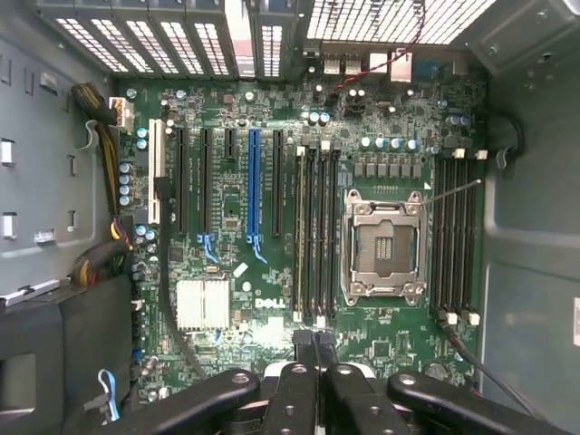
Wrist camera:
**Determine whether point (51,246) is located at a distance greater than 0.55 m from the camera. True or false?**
false

